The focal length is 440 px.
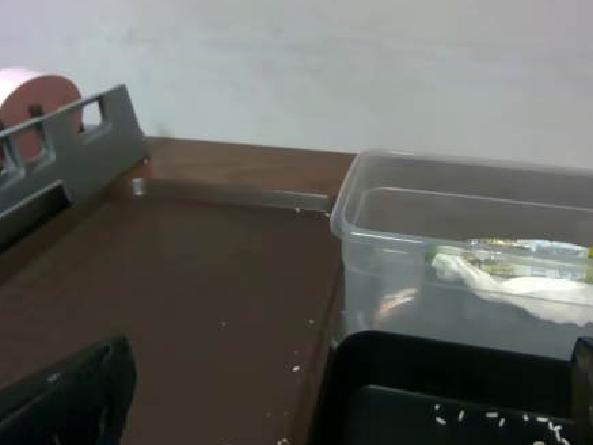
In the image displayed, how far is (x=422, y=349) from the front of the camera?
0.270 metres

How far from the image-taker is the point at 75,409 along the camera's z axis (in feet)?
0.270

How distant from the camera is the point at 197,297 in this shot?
14.62 inches

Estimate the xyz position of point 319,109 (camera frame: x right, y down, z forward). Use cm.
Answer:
(3.2, -15.2, 58.9)

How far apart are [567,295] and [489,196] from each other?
0.123 meters

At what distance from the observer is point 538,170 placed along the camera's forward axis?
329mm

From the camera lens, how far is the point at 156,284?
39.0cm

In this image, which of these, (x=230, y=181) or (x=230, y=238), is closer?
(x=230, y=238)

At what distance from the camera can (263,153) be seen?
614mm

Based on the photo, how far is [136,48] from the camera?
0.624 meters

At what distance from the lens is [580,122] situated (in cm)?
50.1

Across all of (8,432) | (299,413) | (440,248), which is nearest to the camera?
(8,432)

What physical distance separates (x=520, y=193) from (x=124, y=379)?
332 mm

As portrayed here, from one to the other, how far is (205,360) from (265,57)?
40.7 cm

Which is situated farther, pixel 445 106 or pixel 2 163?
pixel 445 106

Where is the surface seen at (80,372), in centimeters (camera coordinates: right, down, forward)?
(-3.9, 2.7, 8.5)

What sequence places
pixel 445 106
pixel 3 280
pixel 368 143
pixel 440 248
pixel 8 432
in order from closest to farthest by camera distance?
pixel 8 432
pixel 440 248
pixel 3 280
pixel 445 106
pixel 368 143

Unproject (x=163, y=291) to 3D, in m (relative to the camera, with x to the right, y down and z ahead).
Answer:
(-0.109, 0.057, 0.381)

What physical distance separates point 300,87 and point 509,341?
1.376ft

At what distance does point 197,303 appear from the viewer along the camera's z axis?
1.202ft

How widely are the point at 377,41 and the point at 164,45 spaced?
0.289m

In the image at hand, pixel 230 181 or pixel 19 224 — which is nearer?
pixel 19 224

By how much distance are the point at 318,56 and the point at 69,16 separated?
1.153 feet
